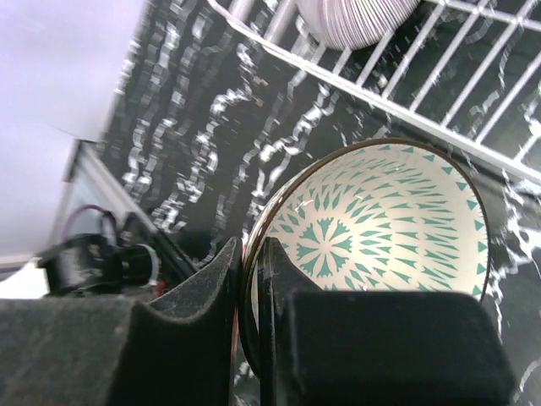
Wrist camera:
Operator: Depth-wise, which is further back, point (x=95, y=16) or point (x=41, y=191)?
Robot: point (x=41, y=191)
Operator: Relative to the camera, is point (x=34, y=104) farther off than point (x=188, y=255)?
Robot: yep
Operator: How far is point (x=178, y=161) from me, looking through this camera?
Robot: 48.2 centimetres
Operator: Depth estimate for point (x=303, y=36), please.
Robot: 36.6 centimetres
Operator: Let me know whether point (x=263, y=226) is farther from the camera than 30 centimetres.
Robot: nope
